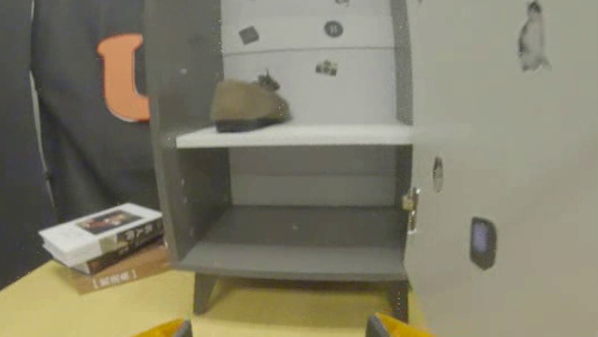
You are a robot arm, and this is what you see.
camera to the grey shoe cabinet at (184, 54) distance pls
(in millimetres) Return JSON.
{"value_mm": 536}
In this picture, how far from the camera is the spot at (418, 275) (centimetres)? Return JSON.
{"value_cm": 41.0}
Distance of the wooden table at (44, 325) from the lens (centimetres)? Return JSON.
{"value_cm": 48.5}
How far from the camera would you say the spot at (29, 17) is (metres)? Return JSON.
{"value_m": 0.876}
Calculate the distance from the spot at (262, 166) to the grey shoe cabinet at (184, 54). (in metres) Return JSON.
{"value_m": 0.315}
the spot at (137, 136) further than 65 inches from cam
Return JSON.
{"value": false}
